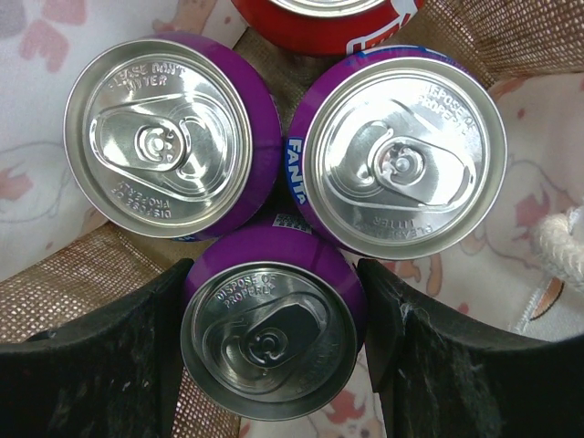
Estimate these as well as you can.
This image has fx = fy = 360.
Query: what is distance of the red can at pixel (328, 17) to the camera
No need to be exact.
Result: 89 millimetres.
Query: what is distance of the beverage at pixel (270, 343) to the camera
No need to be exact.
Result: 106 millimetres.
Query: what is distance of the spot at pixel (30, 245) to the camera
No need to be exact.
Result: 140 millimetres.
Query: what is distance of the spot at pixel (491, 72) to the camera
No need to be exact.
Result: 166 millimetres.
Query: what is distance of the spot at pixel (538, 257) to the camera
No need to be exact.
Result: 102 millimetres.
Query: what is distance of the spot at pixel (164, 20) to the camera
No need to be exact.
Result: 140 millimetres.
Query: Which is farther away in this picture, the spot at pixel (488, 350) or the spot at pixel (543, 335)?
Result: It would be the spot at pixel (543, 335).
Query: how far away is the spot at pixel (318, 219) from the camera in this shot
No need to be exact.
Result: Around 102 millimetres.
